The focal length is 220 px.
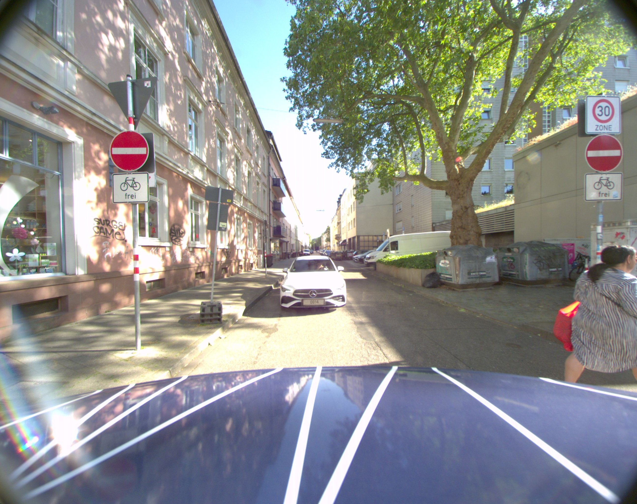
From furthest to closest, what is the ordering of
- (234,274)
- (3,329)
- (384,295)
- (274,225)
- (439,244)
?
(274,225), (439,244), (234,274), (384,295), (3,329)

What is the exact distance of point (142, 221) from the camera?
7027 millimetres

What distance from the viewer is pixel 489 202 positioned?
24.1 metres

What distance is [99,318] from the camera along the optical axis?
15.8 ft

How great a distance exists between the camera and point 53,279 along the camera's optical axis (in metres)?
4.34

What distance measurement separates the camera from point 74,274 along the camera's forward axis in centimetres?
442

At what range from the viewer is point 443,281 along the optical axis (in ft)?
28.4

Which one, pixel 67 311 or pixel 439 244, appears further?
pixel 439 244

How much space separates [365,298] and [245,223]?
1051cm

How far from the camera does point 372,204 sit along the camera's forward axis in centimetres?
3599

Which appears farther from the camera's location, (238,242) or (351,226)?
(351,226)

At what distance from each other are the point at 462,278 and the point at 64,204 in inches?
418

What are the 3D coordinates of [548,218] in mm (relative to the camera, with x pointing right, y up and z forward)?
(12503, 1972, 12242)

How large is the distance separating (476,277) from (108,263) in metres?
10.7

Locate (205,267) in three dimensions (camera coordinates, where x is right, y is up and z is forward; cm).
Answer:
(-486, -55, 952)

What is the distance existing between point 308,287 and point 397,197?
32.1 metres

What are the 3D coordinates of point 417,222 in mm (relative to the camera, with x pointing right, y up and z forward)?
(12110, 3931, 27678)

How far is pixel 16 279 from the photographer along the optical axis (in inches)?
153

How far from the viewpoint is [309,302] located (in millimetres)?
5627

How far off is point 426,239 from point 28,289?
1837cm

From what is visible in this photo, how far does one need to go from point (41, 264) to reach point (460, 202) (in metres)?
15.5

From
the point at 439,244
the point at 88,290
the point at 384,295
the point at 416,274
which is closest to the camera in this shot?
the point at 88,290

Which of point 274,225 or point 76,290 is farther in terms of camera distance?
point 274,225
